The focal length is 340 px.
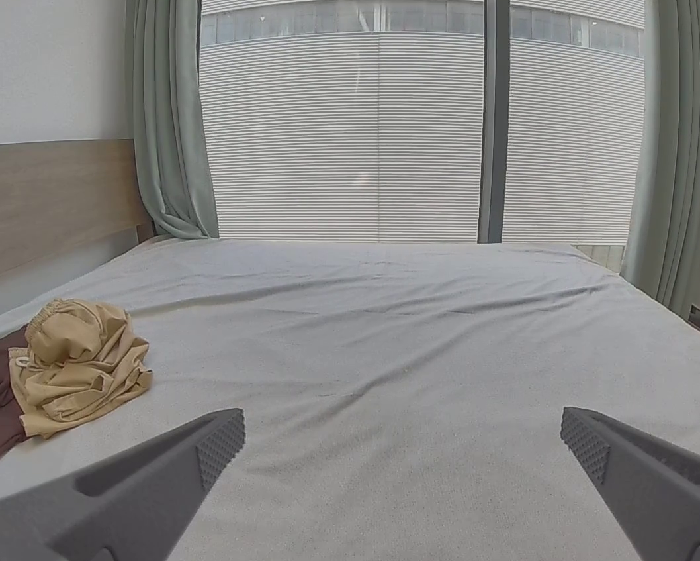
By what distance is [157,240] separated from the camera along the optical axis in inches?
58.15

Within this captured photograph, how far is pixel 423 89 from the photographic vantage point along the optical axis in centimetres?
135.4

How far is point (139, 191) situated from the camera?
1.46 meters

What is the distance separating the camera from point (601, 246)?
135.2 centimetres

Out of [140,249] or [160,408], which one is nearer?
[160,408]

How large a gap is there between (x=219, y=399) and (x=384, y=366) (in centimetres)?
29.4

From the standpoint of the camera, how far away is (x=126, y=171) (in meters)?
1.37

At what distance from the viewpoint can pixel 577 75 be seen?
1133 mm

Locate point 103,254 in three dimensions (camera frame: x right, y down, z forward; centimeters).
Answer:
(-107.2, -8.8, 133.9)

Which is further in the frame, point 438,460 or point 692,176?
point 692,176

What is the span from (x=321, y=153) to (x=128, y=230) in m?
0.98

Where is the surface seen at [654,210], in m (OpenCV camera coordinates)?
(1.344, -0.280, 1.142)

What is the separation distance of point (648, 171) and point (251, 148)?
182.8cm

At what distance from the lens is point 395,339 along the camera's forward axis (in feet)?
2.36

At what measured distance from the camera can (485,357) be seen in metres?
0.63

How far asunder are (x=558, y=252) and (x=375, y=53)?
1178mm

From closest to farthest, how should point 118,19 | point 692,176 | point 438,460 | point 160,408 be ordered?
point 438,460 < point 160,408 < point 692,176 < point 118,19

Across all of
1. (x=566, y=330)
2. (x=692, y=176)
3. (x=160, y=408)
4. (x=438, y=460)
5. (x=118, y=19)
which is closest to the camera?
(x=438, y=460)

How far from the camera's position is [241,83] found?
4.673 feet

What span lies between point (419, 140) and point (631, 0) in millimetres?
1292

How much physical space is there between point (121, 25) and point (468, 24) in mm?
1630

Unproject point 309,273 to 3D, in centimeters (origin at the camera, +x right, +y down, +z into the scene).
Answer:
(-13.3, -2.3, 112.7)

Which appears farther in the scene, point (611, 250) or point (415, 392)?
point (611, 250)
